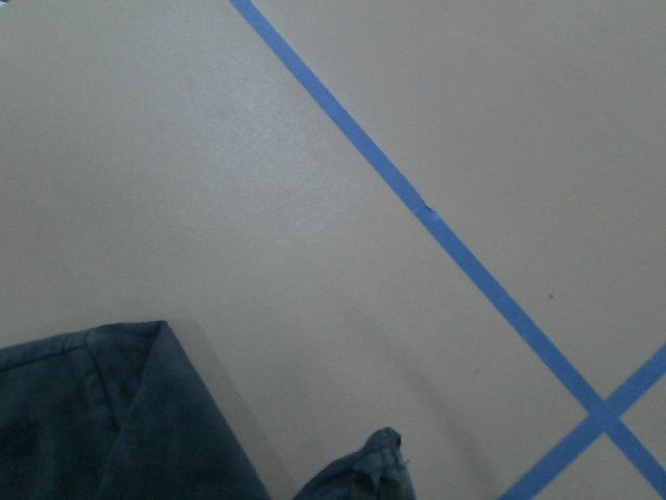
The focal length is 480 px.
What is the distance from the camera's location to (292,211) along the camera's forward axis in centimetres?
26.3

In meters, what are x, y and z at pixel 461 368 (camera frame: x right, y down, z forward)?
(0.063, 0.059, 0.239)

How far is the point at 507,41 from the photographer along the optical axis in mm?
287

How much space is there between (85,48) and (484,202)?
0.840 ft

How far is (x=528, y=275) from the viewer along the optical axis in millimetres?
250

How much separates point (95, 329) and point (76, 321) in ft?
0.043

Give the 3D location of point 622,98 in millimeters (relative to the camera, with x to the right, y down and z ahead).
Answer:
(165, -86, 275)

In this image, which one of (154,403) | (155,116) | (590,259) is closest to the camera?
(154,403)

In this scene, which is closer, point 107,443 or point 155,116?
point 107,443

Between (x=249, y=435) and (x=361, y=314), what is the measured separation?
8.1 cm

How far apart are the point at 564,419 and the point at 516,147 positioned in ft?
0.472

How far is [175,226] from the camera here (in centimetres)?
26.3

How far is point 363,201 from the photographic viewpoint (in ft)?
0.864

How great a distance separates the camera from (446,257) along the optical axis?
0.254 m

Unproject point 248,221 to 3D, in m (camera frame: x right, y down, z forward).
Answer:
(-0.047, -0.015, 0.263)

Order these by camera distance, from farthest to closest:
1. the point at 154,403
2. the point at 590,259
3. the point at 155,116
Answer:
the point at 155,116 → the point at 590,259 → the point at 154,403

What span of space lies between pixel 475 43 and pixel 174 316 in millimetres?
233

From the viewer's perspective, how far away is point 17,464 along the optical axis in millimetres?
231

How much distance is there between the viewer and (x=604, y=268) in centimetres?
24.9

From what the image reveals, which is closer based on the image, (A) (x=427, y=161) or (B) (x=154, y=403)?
(B) (x=154, y=403)

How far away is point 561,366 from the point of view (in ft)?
0.779

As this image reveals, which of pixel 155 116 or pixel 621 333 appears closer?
pixel 621 333

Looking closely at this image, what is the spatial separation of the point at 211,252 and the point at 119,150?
84 mm
